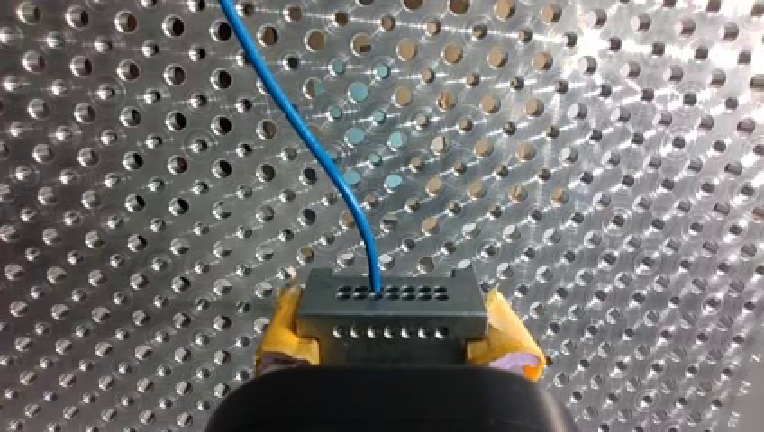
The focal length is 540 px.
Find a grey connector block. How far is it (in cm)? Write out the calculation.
Position in the image: (409, 324)
Edges: (298, 316), (487, 316)
Size in pixels = 487 - 298 = 189 px
Physical size: about 4.5 cm
Depth = focal length * physical size / size in pixels = 540 * 4.5 / 189 = 12.9 cm
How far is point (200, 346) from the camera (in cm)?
28.3
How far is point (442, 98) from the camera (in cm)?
24.8
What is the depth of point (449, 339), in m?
0.13
